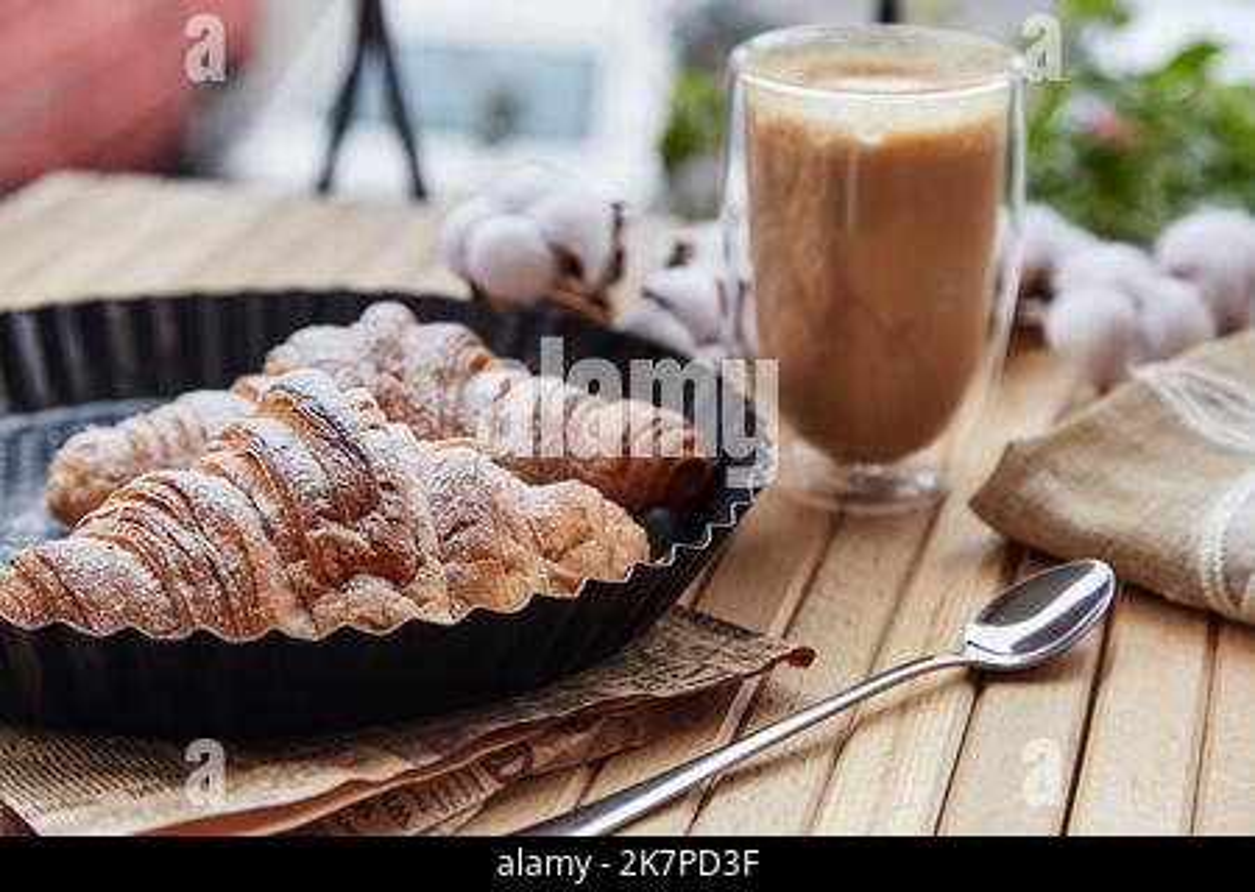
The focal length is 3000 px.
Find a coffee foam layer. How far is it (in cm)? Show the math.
Pixel: (877, 90)
Edges: (746, 90), (1008, 93)
Span in the image = sqrt((1008 - 746)^2 + (93 - 90)^2) = 262 px
Actual span ≈ 6.3 cm
Distance = focal length * actual span / span in the image = 3000 * 6.3 / 262 = 72.1 cm
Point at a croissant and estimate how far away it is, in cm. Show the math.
Pixel: (428, 405)
Edges: (71, 439), (695, 433)
Span in the image = sqrt((695 - 71)^2 + (439 - 433)^2) = 624 px
Actual span ≈ 14.5 cm
Distance = focal length * actual span / span in the image = 3000 * 14.5 / 624 = 69.7 cm
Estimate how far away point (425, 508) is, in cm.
62.2
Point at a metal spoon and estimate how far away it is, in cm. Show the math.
Pixel: (988, 650)
Edges: (520, 834), (1111, 583)
Span in the image = sqrt((1111 - 520)^2 + (834 - 583)^2) = 642 px
Actual span ≈ 14.3 cm
Distance = focal length * actual span / span in the image = 3000 * 14.3 / 642 = 66.8 cm
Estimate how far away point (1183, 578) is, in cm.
68.7
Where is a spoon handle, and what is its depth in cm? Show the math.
Pixel: (729, 754)
Edges: (522, 832), (957, 653)
Span in the image = sqrt((957 - 522)^2 + (832 - 653)^2) = 470 px
Actual span ≈ 9.3 cm
Distance = focal length * actual span / span in the image = 3000 * 9.3 / 470 = 59.4 cm
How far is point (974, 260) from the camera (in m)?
0.742
